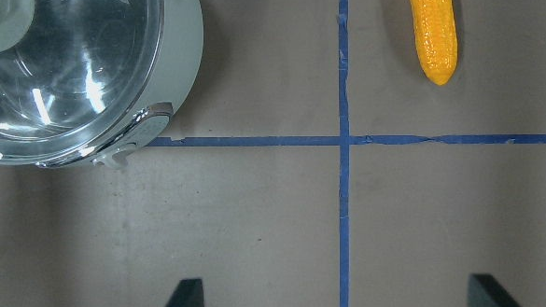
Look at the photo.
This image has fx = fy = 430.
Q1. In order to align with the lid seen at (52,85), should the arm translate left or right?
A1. left

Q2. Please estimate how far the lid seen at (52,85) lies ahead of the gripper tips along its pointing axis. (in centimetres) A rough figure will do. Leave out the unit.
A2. 21

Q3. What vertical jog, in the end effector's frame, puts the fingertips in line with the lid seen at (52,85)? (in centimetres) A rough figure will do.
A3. up 8

